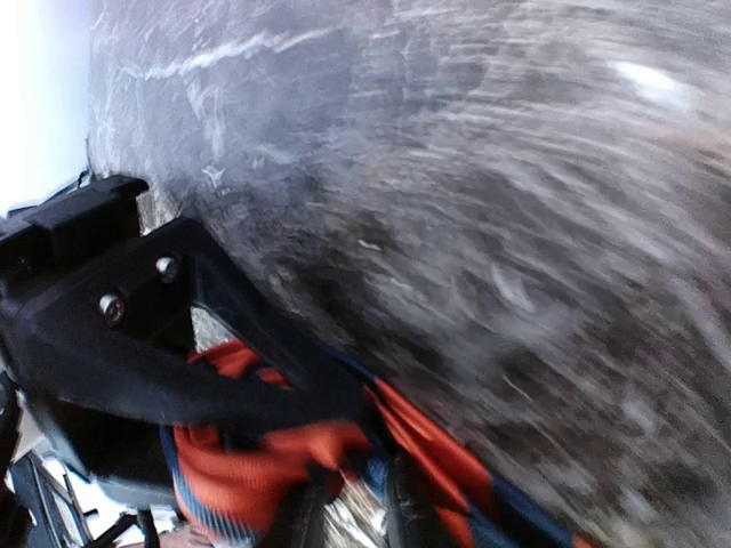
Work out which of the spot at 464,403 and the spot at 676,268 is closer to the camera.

the spot at 676,268

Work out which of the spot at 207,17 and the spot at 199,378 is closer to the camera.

the spot at 199,378

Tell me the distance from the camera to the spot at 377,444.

about 0.090m

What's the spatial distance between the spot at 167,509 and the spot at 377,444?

about 0.071m

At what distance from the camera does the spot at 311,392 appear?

about 0.082m

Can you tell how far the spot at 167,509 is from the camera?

about 0.097m

